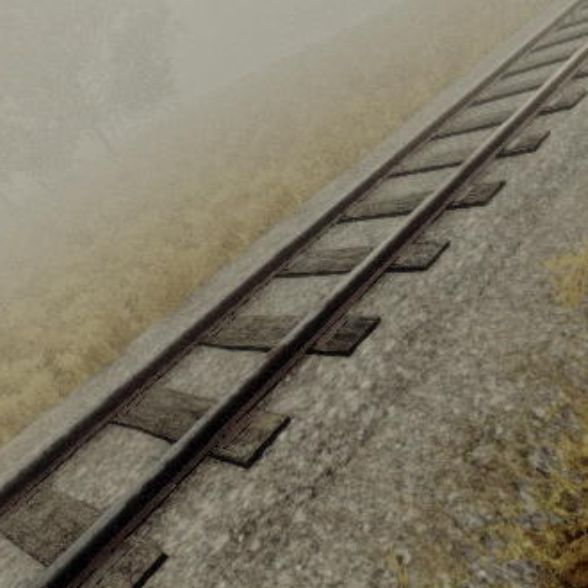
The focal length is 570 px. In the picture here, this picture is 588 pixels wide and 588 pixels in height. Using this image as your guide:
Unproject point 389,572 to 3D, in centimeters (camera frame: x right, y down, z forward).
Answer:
(49, 142, 270)

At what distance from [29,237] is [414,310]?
18232 millimetres

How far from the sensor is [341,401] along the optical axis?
13.0ft

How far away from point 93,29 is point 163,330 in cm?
3025

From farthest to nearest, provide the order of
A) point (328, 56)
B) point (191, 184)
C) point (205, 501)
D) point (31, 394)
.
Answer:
point (328, 56) → point (191, 184) → point (31, 394) → point (205, 501)

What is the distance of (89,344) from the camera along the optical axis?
715cm

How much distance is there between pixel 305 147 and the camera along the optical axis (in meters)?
12.8

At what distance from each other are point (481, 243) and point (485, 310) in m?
0.99

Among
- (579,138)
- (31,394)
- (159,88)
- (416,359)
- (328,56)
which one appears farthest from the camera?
(159,88)

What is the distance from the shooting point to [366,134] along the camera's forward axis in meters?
11.6

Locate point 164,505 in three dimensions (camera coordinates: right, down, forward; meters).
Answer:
(-0.88, 1.45, 3.76)

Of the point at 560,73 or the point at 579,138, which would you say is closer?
the point at 579,138

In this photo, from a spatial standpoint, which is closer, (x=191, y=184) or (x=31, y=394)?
(x=31, y=394)

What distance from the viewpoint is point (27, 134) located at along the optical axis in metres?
28.7

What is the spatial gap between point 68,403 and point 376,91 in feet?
42.1

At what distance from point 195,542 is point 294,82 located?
26.0 metres

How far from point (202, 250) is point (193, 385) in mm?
4279

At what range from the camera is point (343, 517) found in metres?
3.17

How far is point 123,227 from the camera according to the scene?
1467 centimetres

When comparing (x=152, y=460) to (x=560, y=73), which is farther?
(x=560, y=73)

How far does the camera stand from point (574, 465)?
308 centimetres

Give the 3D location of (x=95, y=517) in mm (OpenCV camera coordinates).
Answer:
(-1396, 1583, 3886)

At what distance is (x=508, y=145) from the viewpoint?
687 centimetres
